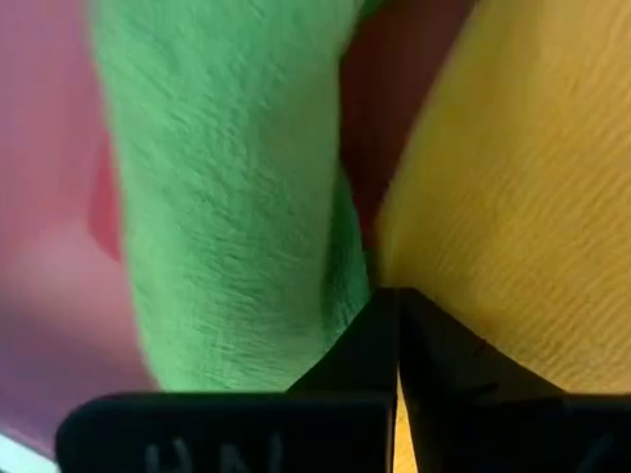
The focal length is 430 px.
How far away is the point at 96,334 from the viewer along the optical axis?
0.658 feet

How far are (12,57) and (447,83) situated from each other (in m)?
0.137

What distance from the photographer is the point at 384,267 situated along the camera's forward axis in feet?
0.367

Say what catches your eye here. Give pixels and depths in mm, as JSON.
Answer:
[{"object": "green roll", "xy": [233, 197], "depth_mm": 108}, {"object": "orange roll", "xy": [561, 197], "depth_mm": 90}]

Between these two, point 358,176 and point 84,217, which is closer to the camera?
point 358,176

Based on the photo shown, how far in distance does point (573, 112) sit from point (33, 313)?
23.0 cm

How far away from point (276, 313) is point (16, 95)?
0.116m

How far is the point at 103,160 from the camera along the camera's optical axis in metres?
0.153

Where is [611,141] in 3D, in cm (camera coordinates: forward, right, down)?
(8.3, 6.1, -2.0)

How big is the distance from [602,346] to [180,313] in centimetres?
11.6

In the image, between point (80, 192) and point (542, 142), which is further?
point (80, 192)

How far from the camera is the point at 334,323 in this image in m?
0.121

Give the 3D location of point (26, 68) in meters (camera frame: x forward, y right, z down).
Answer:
(0.145, -0.092, -0.054)

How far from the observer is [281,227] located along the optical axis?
11.0 centimetres

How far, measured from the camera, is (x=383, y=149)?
115 mm

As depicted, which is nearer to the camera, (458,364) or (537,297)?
(458,364)

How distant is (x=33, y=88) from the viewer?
148mm

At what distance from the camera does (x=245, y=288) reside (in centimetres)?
12.0
